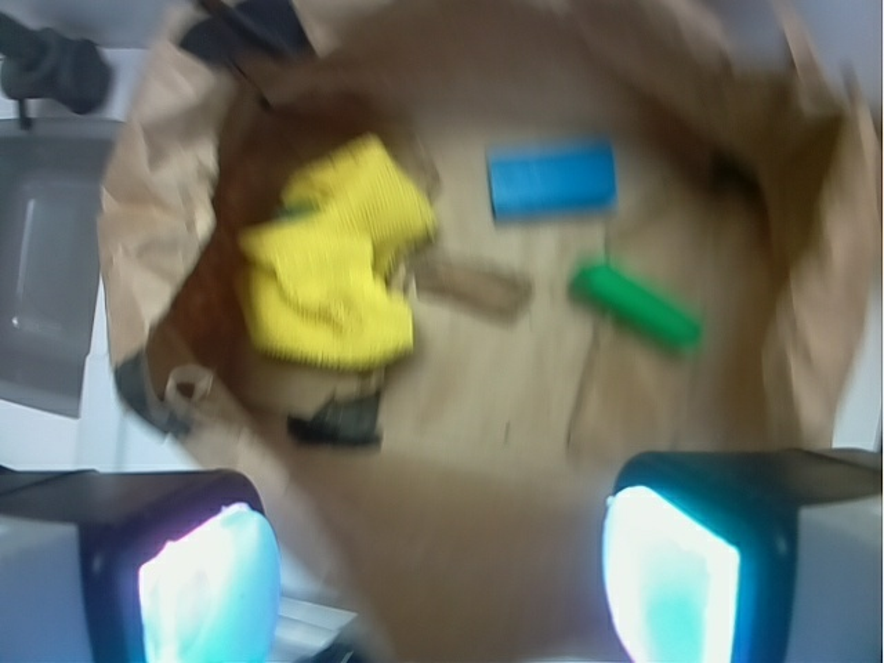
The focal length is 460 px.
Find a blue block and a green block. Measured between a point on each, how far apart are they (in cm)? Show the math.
Blue block: at (550, 180), depth ≈ 22.0 cm
Green block: at (636, 305), depth ≈ 20.3 cm
Gap in the image plane ≈ 7.1 cm
Depth gap = 22.0 - 20.3 = 1.7 cm
Straight-line distance = sqrt(gap in the image plane^2 + depth gap^2) = sqrt(7.1^2 + 1.7^2) = 7.3 cm
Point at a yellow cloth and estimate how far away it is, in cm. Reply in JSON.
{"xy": [333, 263], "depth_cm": 18.6}
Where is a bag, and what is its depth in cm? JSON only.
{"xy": [471, 399], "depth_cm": 23.7}
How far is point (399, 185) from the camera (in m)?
0.20
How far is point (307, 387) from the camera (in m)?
0.22
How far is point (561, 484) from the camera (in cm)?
22.7
